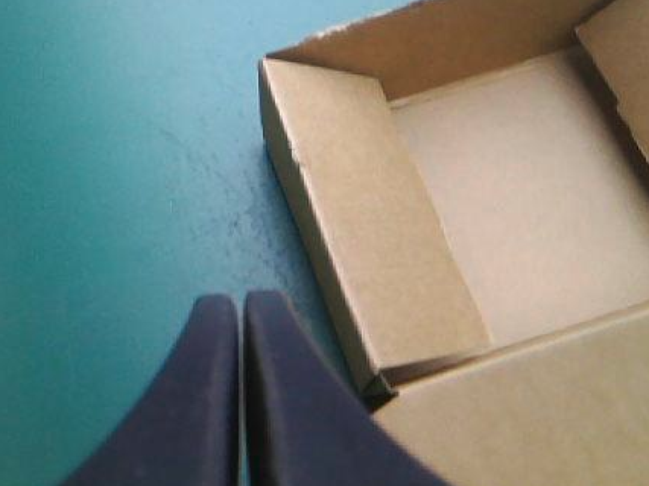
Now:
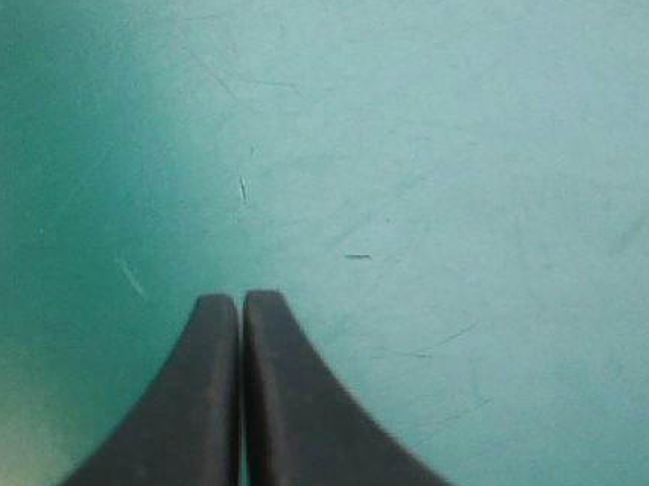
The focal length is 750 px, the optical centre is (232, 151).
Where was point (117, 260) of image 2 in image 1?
out of view
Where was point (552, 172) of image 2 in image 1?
out of view
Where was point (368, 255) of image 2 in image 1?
out of view
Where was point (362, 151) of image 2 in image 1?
out of view
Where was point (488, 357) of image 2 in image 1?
out of view
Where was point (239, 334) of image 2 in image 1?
on the gripper
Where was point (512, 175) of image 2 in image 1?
out of view
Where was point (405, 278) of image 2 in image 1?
out of view
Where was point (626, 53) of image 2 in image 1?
out of view
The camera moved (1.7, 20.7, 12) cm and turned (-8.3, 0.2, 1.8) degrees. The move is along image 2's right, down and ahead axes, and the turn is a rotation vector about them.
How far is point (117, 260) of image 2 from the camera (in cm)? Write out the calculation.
In image 1: out of view, so can't triangulate
Depth: about 28.9 cm
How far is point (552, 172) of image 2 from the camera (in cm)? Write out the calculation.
In image 1: out of view, so can't triangulate
Depth: about 28.5 cm
